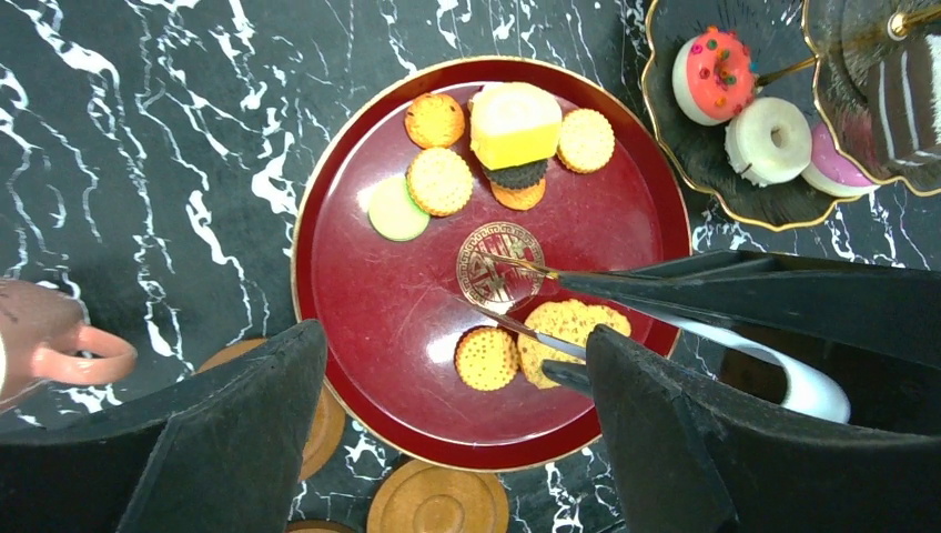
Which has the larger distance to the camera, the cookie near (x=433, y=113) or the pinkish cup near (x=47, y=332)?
the cookie

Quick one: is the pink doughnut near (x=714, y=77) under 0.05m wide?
no

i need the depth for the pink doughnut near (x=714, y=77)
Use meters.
0.357m

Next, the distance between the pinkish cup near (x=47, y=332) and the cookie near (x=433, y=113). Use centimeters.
26.5cm

